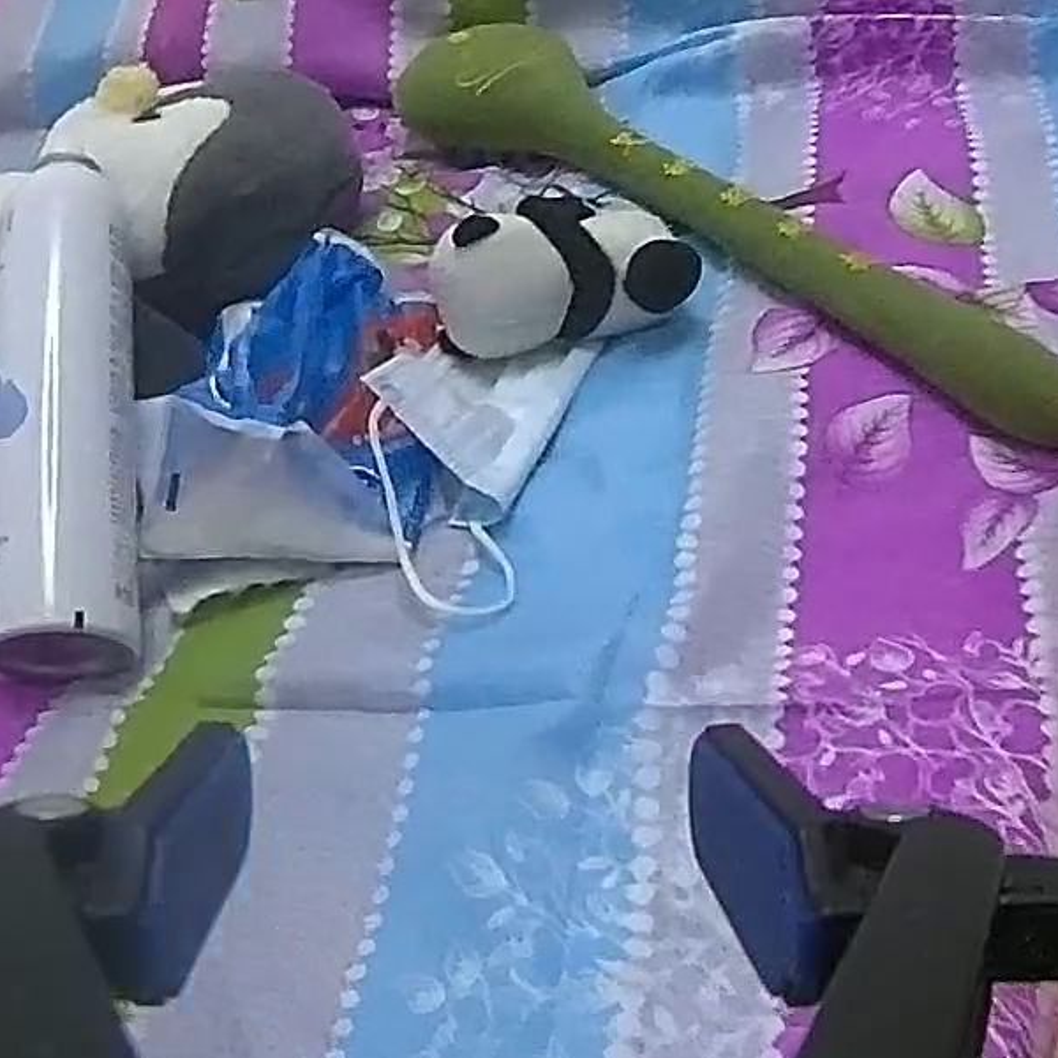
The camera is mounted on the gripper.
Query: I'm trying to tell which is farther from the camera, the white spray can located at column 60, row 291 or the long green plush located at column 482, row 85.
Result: The long green plush
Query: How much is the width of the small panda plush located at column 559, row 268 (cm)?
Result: ~6.2 cm
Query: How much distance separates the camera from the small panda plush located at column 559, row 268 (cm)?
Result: ~52.0 cm
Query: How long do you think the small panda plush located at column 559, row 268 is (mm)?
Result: ~103 mm
